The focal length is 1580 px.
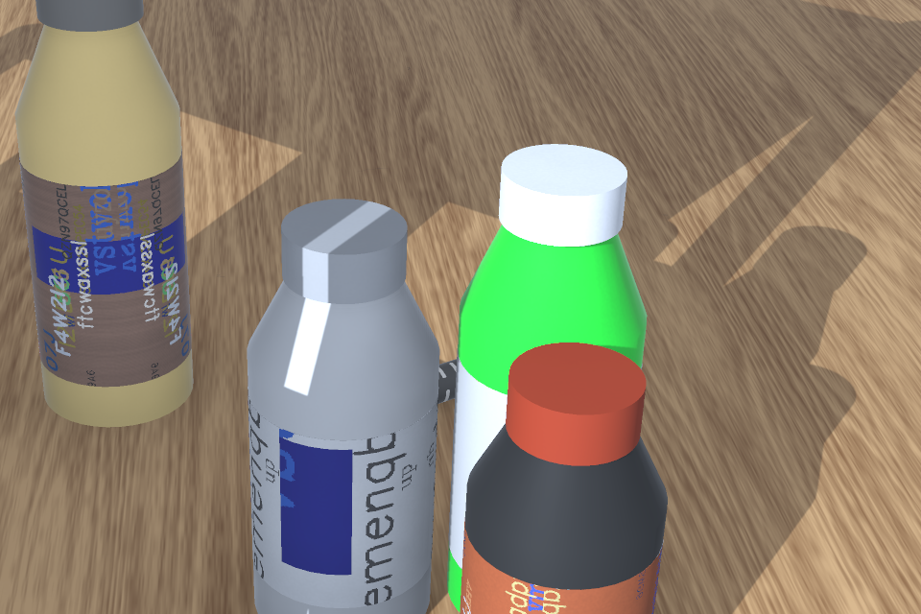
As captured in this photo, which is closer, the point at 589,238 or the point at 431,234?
the point at 589,238

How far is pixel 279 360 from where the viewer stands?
37.6cm

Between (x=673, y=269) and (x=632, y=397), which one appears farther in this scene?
(x=673, y=269)

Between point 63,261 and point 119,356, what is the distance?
0.115ft

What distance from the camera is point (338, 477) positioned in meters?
0.382

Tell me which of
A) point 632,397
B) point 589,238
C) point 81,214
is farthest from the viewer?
point 81,214

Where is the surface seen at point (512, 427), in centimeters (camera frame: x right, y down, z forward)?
(1.1, 2.6, 34.3)

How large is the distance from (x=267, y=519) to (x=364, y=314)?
0.211 feet

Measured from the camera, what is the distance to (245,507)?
1.517ft

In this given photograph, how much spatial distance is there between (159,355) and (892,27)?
1.733ft

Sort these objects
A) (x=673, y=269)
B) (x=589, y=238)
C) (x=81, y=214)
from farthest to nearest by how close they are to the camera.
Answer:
(x=673, y=269)
(x=81, y=214)
(x=589, y=238)

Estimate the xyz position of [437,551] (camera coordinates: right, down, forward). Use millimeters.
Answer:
(-6, 69, 448)

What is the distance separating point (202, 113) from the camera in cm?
72.0

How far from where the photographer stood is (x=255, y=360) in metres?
0.383

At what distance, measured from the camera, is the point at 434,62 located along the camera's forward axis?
2.591ft

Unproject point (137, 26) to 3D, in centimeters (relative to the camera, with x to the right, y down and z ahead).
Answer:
(-9.3, -8.1, 45.6)

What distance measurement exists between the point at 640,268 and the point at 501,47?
24.4 centimetres

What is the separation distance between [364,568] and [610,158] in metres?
0.119

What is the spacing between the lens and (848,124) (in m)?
0.741

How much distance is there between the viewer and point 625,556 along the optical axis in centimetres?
34.4

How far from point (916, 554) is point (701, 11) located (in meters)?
0.482

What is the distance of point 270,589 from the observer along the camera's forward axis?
0.409m

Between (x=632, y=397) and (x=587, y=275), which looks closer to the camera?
(x=632, y=397)
